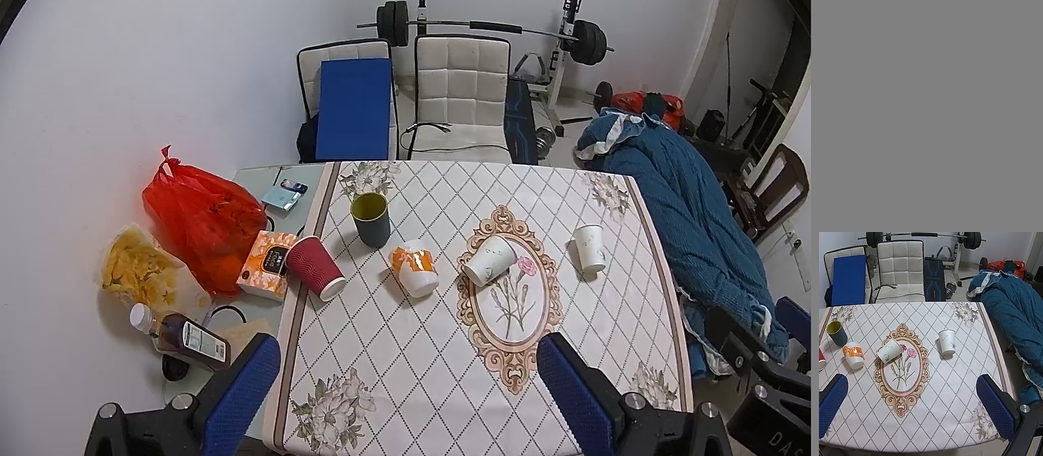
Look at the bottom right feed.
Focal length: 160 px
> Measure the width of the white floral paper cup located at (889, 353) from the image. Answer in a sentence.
The width of the white floral paper cup located at (889, 353) is 6.3 centimeters.
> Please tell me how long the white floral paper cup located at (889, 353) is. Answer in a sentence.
At its longest, the white floral paper cup located at (889, 353) measures roughly 9.1 centimeters.
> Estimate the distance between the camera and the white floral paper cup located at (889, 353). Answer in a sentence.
Relative to the camera, the white floral paper cup located at (889, 353) sits at a depth of 57.7 centimeters.
